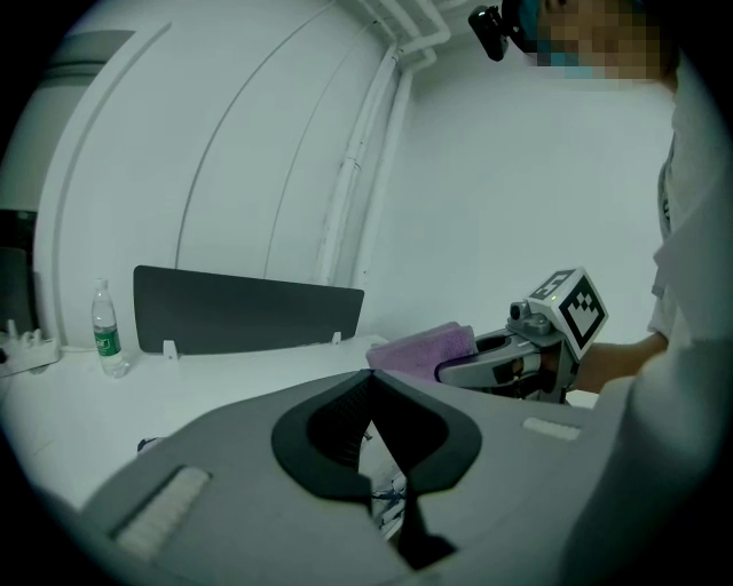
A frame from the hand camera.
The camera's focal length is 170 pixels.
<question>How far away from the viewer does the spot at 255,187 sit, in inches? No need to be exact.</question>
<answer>around 19 in</answer>
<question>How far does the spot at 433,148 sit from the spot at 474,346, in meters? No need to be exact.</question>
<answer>around 1.09 m</answer>
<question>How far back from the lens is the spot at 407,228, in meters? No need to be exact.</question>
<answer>around 0.86 m</answer>
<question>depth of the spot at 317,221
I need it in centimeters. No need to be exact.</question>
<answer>around 69 cm</answer>
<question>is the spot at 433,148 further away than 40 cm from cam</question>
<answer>yes</answer>
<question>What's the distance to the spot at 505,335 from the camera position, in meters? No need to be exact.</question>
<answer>around 0.18 m</answer>
